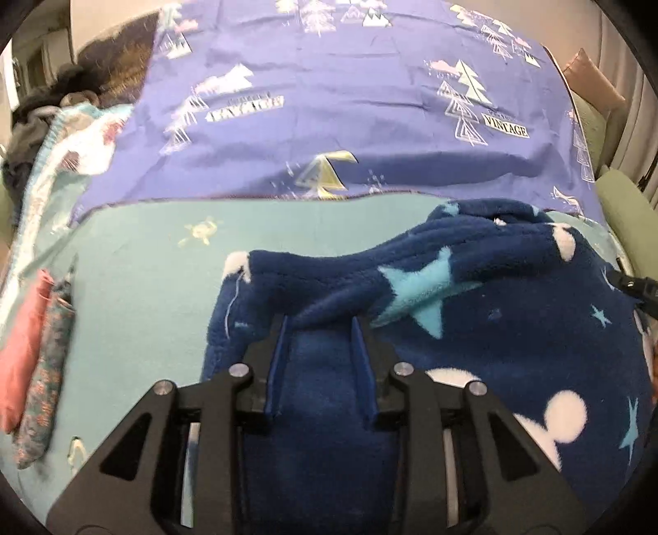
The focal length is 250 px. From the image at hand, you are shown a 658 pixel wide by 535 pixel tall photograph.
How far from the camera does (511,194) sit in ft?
1.21

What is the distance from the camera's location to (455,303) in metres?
0.11

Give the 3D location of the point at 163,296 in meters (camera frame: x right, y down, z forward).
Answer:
(-0.117, 0.028, 0.165)

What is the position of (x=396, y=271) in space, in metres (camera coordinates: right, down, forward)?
(0.038, 0.006, 0.118)

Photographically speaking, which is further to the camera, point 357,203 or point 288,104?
point 288,104

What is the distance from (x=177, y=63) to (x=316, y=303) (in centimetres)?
83.4

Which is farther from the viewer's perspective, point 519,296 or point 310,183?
point 310,183

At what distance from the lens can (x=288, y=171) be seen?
31.9cm

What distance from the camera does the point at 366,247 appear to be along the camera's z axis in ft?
0.62

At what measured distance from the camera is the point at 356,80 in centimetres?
42.3

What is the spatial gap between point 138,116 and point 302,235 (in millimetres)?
665

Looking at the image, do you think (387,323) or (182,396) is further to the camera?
(387,323)

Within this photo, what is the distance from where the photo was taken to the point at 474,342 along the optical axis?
0.333 ft

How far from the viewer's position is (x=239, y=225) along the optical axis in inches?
8.27

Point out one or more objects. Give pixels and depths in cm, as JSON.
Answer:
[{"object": "navy fleece garment", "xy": [514, 329], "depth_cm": 9.7}, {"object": "purple printed sheet", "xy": [349, 103], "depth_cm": 39.9}]

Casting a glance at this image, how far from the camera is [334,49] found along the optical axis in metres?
0.46

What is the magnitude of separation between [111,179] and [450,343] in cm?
61.7

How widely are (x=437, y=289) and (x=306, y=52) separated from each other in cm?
64.5
